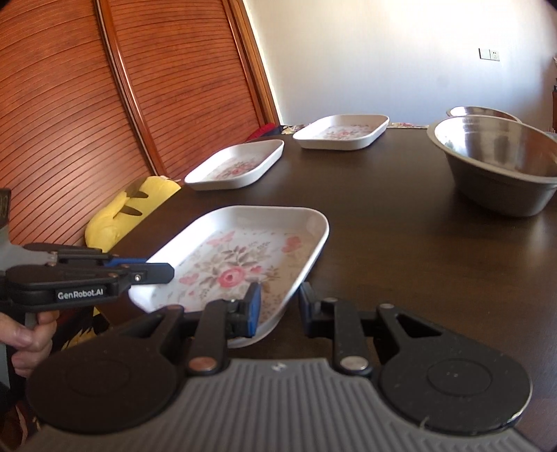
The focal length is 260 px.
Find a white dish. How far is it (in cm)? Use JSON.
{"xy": [235, 167], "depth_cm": 42.8}
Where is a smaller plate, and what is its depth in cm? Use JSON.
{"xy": [337, 126], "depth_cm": 47.2}
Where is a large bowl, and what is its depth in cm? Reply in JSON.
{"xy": [480, 154], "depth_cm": 23.1}
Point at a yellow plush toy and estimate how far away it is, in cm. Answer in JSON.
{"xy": [113, 222], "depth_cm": 63.6}
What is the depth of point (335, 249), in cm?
20.3
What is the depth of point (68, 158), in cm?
57.4
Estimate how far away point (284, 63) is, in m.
1.949
